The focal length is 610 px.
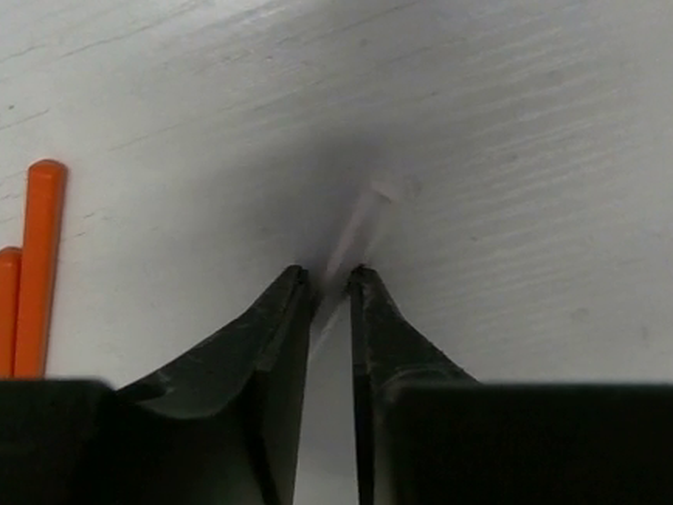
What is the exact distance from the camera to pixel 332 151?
135mm

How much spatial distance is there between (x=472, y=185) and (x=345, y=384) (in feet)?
0.206

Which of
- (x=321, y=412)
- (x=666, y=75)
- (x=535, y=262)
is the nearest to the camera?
(x=666, y=75)

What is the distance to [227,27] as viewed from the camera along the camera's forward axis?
124 millimetres

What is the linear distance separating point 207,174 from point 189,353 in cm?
5.7

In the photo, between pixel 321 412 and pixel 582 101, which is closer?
pixel 582 101

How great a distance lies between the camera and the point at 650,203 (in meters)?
0.137

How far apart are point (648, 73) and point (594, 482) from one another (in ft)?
0.389

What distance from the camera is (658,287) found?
146 millimetres

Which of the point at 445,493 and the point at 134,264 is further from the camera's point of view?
the point at 134,264

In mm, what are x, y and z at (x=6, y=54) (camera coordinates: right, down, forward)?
(-71, -42, 129)

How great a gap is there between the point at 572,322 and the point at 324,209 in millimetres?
68

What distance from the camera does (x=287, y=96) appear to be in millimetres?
130

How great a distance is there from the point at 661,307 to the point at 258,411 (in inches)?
4.50

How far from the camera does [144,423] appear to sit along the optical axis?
4.4 cm

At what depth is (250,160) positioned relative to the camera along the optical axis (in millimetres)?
137

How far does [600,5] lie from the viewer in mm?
119

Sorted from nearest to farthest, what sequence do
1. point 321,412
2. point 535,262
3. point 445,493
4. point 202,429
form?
1. point 445,493
2. point 202,429
3. point 535,262
4. point 321,412

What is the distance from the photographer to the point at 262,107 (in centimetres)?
13.2

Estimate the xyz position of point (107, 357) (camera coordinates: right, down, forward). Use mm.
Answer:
(-60, 27, 162)

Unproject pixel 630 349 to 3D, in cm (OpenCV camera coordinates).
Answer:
(7.5, 2.5, 15.4)

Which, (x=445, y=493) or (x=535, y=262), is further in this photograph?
(x=535, y=262)

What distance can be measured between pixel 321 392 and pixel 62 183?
83 millimetres
